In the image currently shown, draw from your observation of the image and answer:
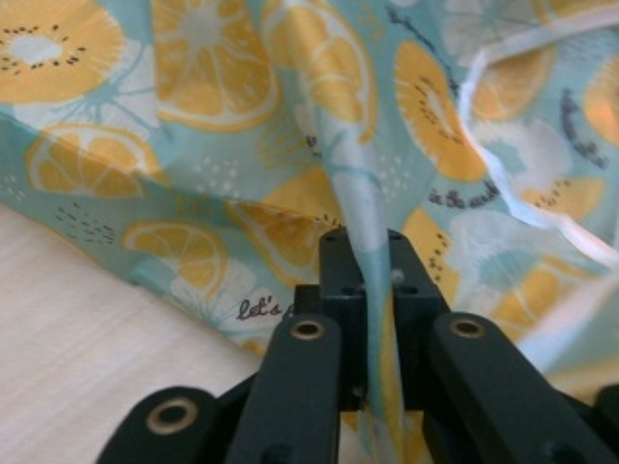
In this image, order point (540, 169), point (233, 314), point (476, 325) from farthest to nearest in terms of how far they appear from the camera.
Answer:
point (540, 169) → point (233, 314) → point (476, 325)

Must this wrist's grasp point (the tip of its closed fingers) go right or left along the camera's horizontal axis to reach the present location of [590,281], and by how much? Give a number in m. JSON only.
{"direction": "right", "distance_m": 0.074}

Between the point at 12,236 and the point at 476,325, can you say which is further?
the point at 12,236

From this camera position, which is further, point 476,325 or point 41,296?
point 41,296

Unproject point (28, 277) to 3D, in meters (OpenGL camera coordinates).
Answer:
(-0.091, -0.015, -0.139)

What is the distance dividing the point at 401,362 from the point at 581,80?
16.6 centimetres

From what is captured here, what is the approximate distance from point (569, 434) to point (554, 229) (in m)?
0.113

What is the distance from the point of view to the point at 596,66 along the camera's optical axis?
176 millimetres

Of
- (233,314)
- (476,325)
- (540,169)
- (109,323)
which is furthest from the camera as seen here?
(540,169)

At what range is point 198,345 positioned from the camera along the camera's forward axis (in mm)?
119

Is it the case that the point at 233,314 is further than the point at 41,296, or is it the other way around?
the point at 41,296

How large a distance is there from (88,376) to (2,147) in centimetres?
6.7

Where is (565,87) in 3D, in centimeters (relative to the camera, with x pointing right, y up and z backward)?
(11.0, 6.2, -17.4)

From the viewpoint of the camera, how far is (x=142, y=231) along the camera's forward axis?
119 mm

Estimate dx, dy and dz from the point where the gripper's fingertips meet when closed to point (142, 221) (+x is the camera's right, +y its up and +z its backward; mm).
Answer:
(-61, 10, -5)

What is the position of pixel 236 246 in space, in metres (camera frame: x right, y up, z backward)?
(-0.021, -0.004, -0.121)

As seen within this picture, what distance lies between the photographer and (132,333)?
0.130m

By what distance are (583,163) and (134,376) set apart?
17.7 cm

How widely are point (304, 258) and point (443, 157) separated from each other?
0.066 metres

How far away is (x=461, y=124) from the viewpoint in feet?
0.538

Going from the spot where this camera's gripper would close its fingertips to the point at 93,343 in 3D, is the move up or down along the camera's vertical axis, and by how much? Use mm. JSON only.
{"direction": "down", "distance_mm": 26}

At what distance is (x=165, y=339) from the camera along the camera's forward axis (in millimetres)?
130

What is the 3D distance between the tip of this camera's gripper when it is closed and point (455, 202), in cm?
4.7

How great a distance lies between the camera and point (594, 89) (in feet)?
0.566

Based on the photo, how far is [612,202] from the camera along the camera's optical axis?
151mm

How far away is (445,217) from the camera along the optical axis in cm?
13.5

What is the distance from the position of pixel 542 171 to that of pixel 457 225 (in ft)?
0.180
